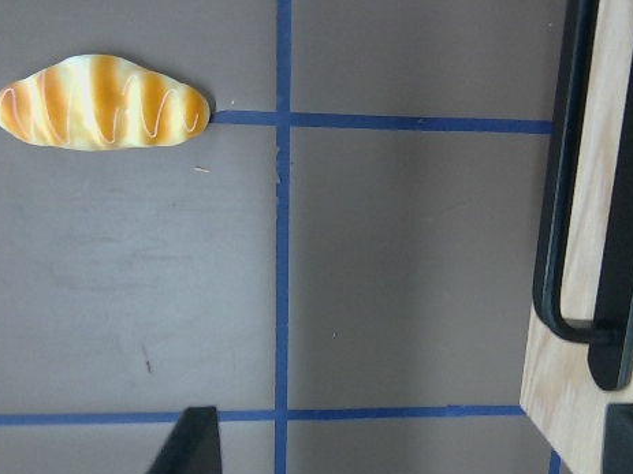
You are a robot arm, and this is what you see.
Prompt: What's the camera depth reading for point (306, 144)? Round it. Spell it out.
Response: forty-seven centimetres

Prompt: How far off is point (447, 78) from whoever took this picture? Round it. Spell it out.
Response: forty-six centimetres

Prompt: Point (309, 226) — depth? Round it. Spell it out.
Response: forty-eight centimetres

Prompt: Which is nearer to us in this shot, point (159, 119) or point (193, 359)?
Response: point (159, 119)

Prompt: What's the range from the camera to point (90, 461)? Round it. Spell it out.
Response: fifty-two centimetres

